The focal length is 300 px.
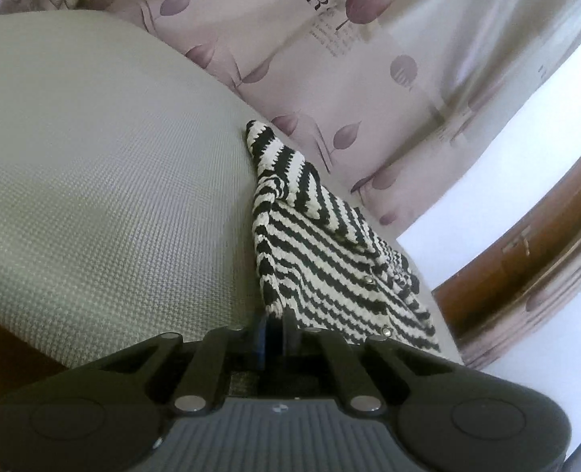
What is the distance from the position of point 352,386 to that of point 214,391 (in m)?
0.03

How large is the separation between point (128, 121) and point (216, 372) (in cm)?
24.6

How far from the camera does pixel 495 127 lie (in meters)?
0.67

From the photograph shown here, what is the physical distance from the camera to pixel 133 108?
0.24 metres

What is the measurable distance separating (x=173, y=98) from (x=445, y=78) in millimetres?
645

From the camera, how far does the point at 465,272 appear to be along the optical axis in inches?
41.37

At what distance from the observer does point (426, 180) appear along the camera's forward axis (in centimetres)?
77.8

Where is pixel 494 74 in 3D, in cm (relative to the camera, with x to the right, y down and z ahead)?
(53.2, -41.9, 54.0)

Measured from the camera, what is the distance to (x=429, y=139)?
2.229 ft

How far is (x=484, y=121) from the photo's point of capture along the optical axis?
25.77 inches

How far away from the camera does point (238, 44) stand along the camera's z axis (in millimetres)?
515

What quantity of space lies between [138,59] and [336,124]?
1.563 ft

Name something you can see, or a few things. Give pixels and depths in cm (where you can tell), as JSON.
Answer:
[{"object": "black-and-white striped knit garment", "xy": [323, 259]}, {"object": "pale woven cushion", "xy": [102, 178]}, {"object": "pink curtain", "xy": [363, 78], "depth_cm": 59.3}]

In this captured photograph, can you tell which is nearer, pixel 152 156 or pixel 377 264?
pixel 152 156

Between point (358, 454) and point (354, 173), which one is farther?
point (354, 173)

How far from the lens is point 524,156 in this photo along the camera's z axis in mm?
745

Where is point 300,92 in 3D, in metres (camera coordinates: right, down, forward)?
(0.024, -0.316, 0.594)

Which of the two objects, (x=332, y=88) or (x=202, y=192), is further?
(x=332, y=88)
